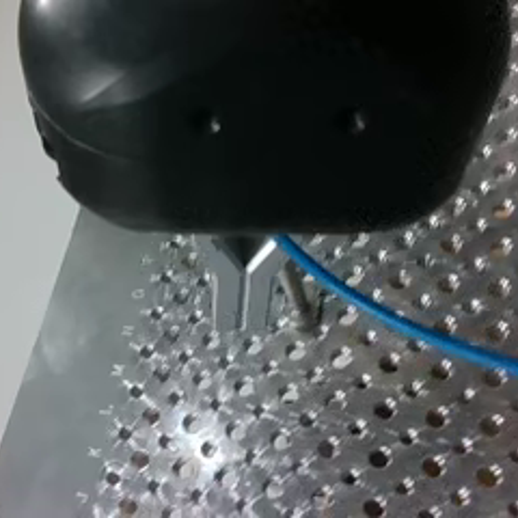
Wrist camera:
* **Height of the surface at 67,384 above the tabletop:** 0.0 cm.
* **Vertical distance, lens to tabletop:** 27.5 cm.
